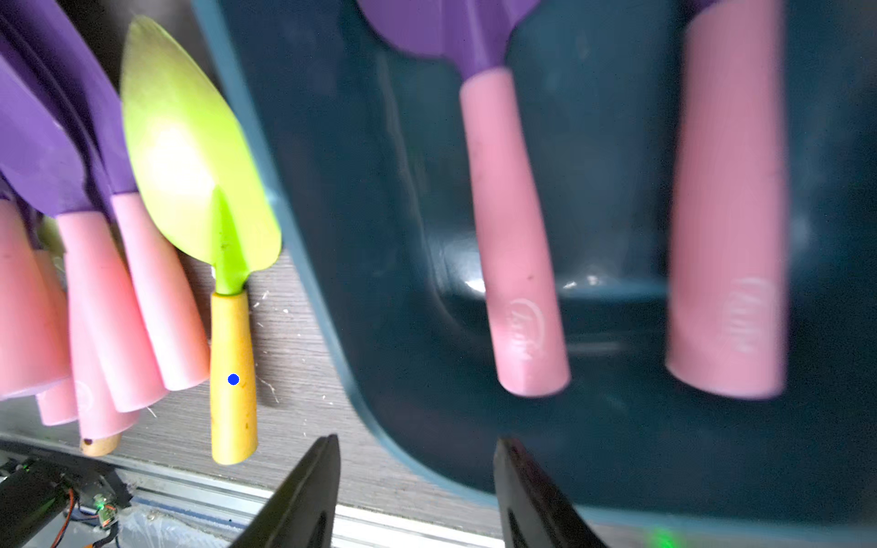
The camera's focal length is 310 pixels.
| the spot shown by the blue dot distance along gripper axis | 2.8 inches. |
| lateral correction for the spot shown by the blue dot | Left: 4.4 inches. |
